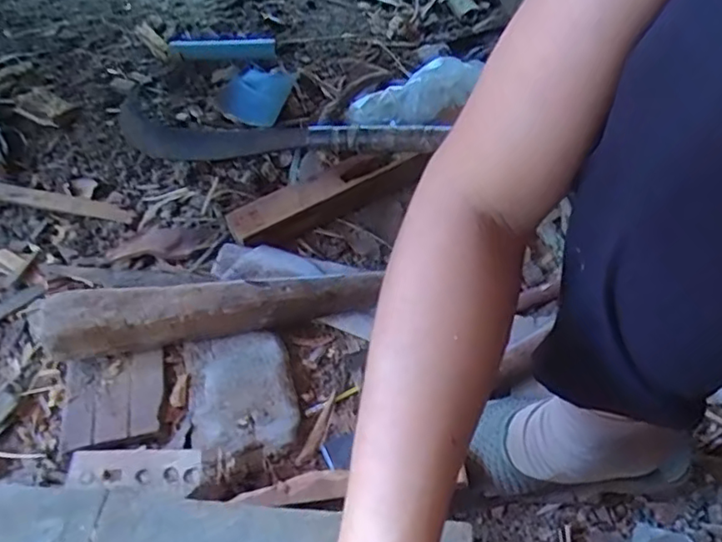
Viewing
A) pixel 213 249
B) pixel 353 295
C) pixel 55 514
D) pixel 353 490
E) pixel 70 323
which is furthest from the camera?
pixel 213 249

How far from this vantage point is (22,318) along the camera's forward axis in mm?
667

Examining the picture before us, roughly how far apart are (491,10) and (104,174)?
65.0 cm

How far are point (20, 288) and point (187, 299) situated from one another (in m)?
0.234

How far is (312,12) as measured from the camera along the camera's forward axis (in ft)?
3.107

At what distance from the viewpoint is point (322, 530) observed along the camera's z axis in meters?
0.408

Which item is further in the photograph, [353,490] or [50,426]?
[50,426]

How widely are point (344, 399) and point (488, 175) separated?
1.195 ft

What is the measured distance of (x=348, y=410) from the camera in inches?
22.95

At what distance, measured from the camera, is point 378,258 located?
27.98 inches

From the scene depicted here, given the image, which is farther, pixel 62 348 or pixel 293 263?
pixel 293 263

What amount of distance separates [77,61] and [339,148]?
48.0 cm

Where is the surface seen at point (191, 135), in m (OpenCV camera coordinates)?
(-0.217, -0.173, 0.790)

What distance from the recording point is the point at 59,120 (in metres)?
0.841

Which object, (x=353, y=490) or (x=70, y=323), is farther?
(x=70, y=323)

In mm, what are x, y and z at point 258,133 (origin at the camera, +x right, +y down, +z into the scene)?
(-130, -174, 783)

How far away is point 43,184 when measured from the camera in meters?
0.786

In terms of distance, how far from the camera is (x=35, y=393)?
2.006 feet

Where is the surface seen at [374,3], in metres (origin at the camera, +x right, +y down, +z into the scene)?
(0.022, -0.433, 1.001)

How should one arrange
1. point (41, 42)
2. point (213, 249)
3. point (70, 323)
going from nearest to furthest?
point (70, 323), point (213, 249), point (41, 42)

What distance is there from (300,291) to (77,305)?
0.207 metres

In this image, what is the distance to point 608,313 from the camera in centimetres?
27.2

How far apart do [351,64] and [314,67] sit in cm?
5.4
